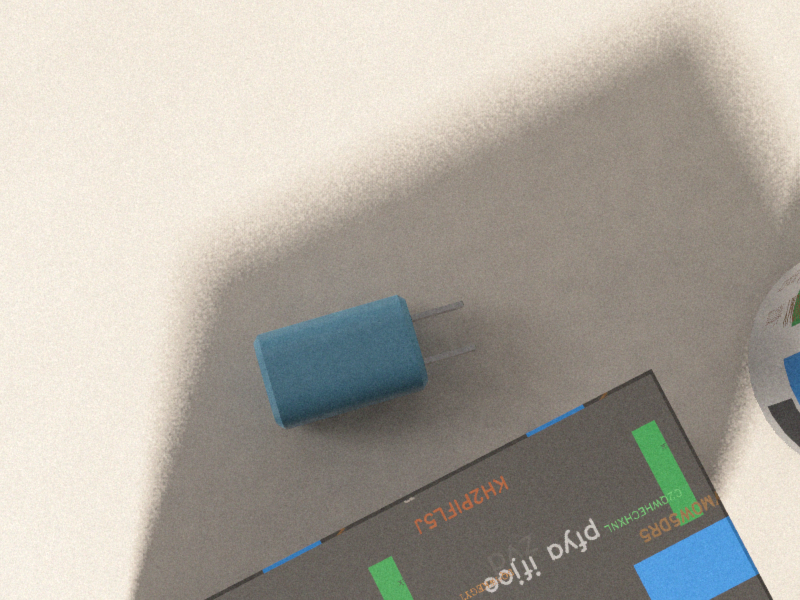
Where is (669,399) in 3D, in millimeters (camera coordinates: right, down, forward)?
(77, 29, 638)

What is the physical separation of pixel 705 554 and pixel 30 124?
0.970ft

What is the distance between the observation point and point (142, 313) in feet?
2.102

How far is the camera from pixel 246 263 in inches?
25.28

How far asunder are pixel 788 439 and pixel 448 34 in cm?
15.2

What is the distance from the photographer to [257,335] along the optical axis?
2.032ft

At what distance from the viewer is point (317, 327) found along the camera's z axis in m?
0.614

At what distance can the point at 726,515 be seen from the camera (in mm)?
423

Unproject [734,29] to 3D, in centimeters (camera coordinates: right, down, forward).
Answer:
(9.8, -7.9, 65.0)

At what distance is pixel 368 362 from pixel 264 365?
0.029m

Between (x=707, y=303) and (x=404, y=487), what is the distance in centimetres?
10.2

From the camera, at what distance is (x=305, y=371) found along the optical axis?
611mm

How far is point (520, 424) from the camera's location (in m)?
0.637

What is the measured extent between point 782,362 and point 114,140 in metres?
0.204

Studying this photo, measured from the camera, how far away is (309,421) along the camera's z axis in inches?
24.50

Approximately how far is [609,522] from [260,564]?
22.8 centimetres

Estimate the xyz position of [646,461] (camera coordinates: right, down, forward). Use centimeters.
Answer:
(4.7, 3.1, 42.4)

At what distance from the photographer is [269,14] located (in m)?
0.650

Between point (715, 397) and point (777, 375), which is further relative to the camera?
point (715, 397)

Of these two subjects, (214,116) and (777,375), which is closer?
(777,375)
